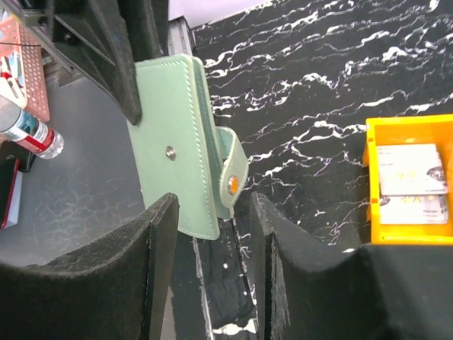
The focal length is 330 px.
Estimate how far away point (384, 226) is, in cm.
47.0
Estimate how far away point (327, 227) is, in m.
0.49
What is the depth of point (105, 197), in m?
0.63
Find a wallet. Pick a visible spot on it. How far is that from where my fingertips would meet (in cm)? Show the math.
Where the fingertips would meet: at (212, 199), depth ≈ 14.9 cm
Wallet: at (189, 153), depth ≈ 18.2 cm
Ahead = object depth - fingertip depth = 18.2 - 14.9 = 3.3 cm
Right of the fingertips ≈ -1.4 cm
Down from the fingertips ≈ -2.1 cm
Total distance = √(ahead² + right² + down²) = √(3.3² + (-1.4)² + (-2.1)²) = 4.2 cm
